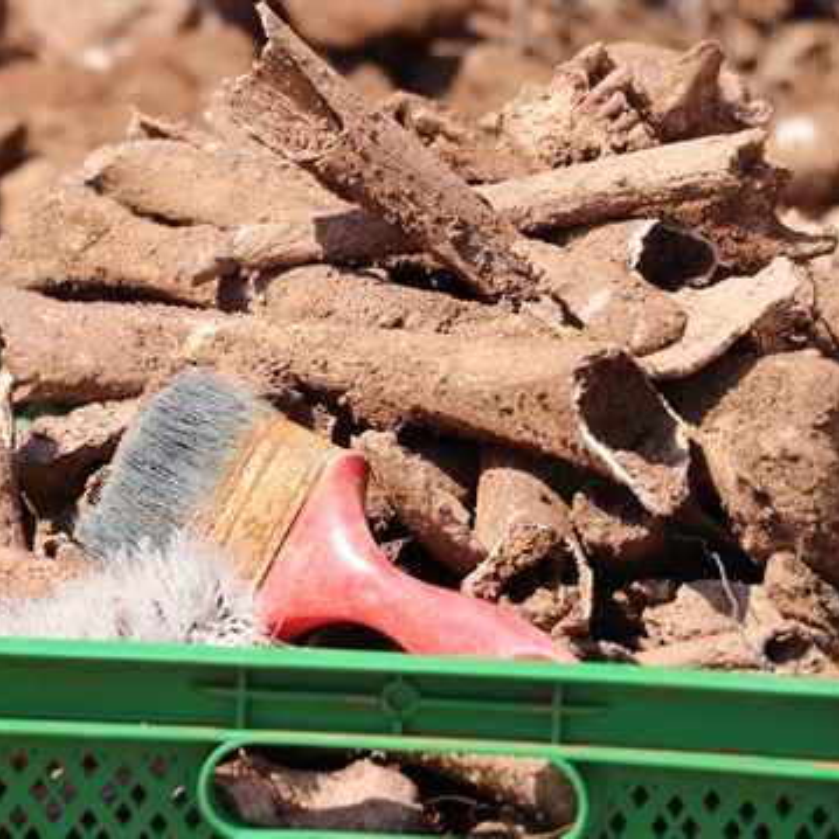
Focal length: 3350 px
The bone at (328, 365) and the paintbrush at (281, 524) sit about 0.14 m from each other.
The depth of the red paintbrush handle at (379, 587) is 1.29 m.
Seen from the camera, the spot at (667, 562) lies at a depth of 1.39 m.
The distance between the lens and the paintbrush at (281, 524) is 1.31 m.
